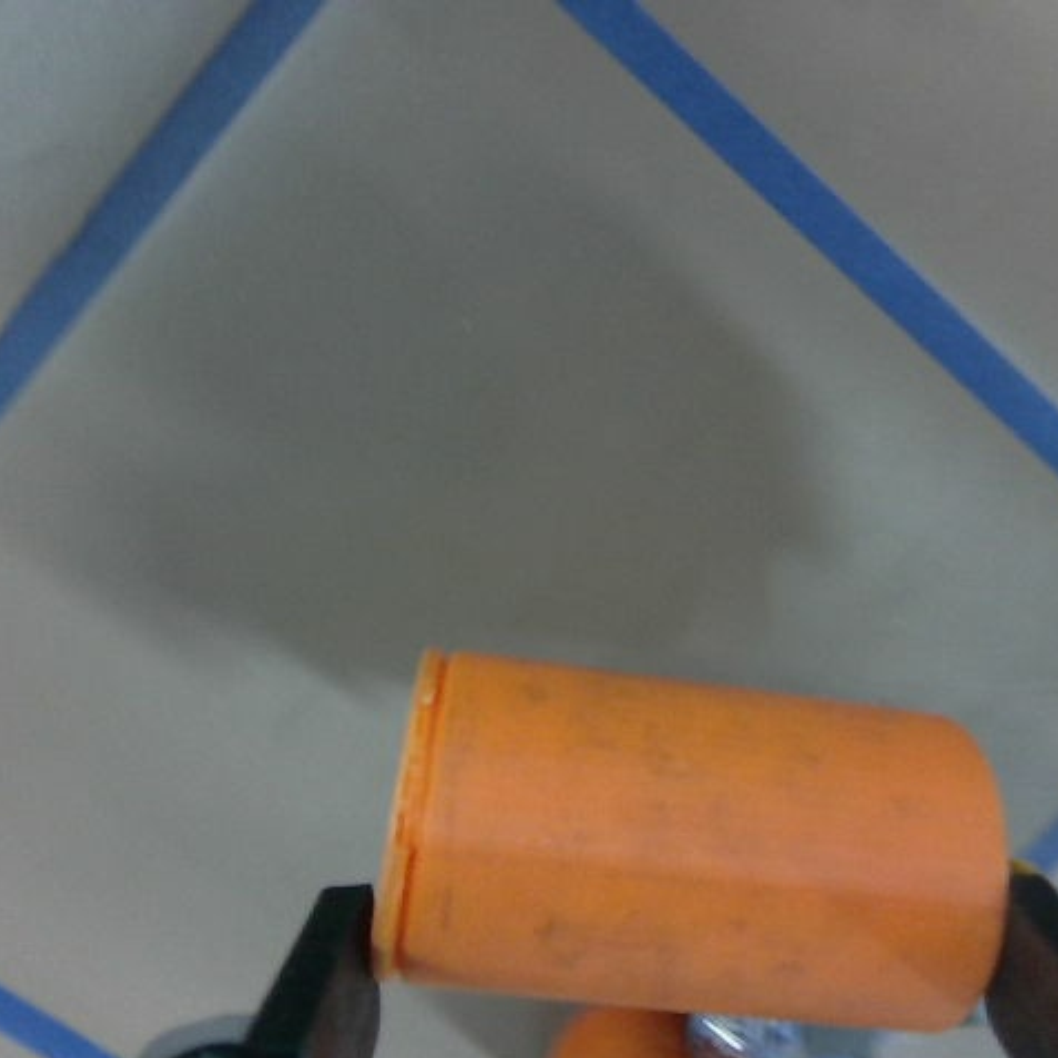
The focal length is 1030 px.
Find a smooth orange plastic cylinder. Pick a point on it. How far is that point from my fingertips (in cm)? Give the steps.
Where the fingertips would meet: pixel (672, 907), depth ≈ 16.0 cm
Smooth orange plastic cylinder: pixel (614, 839), depth ≈ 13.2 cm
Ahead = object depth − fingertip depth = 13.2 − 16.0 = -2.8 cm
Right of the fingertips ≈ -1.0 cm
Down from the fingertips ≈ -1.9 cm
Distance = √(ahead² + right² + down²) = √((-2.8)² + (-1.0)² + (-1.9)²) = 3.5 cm
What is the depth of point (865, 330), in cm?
20.8
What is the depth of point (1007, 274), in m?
0.207
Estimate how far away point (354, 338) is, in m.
0.199
